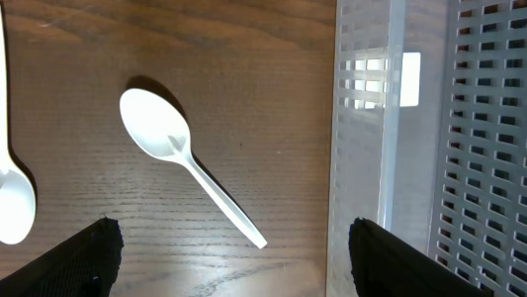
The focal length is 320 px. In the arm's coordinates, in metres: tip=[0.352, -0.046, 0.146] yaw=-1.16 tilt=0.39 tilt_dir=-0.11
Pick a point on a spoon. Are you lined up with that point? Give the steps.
Spoon: at (155, 125)
Where the gripper would land: (190, 142)
Error right in the picture ≈ -0.026 m
Error up in the picture ≈ 0.013 m
Picture right, in the arm's axes = (cos(yaw), sin(yaw)) = (cos(-1.16), sin(-1.16)) = (0.399, -0.917)
Picture up, in the arm's axes = (-sin(yaw), cos(yaw)) = (0.917, 0.399)
Move = error right × picture right + error up × picture up = -0.026 × (0.399, -0.917) + 0.013 × (0.917, 0.399) = (0.002, 0.029) m
Goal = tip + move = (0.352, -0.046) + (0.002, 0.029) = (0.354, -0.017) m
Distance to move = √(0.002² + 0.029²) = 0.029 m
Lined up (within 0.02 m)? 0.029 ≥ 0.02, so no
